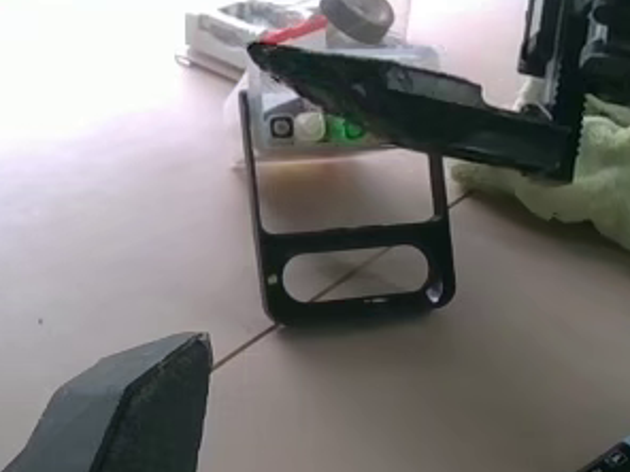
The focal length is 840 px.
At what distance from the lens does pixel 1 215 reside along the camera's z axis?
0.39 metres

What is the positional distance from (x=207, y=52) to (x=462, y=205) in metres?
0.21

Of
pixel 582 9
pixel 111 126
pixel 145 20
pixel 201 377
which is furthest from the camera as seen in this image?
pixel 145 20

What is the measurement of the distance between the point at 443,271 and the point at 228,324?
8.9cm

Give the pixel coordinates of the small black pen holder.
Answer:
(267,224)

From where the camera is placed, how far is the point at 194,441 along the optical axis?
9.1 centimetres

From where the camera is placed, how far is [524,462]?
0.28 meters

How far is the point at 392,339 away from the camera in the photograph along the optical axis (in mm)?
333

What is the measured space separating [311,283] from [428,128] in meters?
0.14

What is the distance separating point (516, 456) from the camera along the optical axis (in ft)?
0.92

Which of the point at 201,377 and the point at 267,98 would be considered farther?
the point at 267,98

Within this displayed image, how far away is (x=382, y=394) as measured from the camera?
30.4cm

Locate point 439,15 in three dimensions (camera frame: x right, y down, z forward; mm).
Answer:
(94, -164, 642)

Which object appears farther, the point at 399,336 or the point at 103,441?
the point at 399,336

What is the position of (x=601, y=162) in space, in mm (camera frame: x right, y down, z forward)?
(130, -34, 378)

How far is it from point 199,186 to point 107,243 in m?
0.07

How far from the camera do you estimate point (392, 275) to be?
0.36 metres

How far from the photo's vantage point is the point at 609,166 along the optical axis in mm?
376
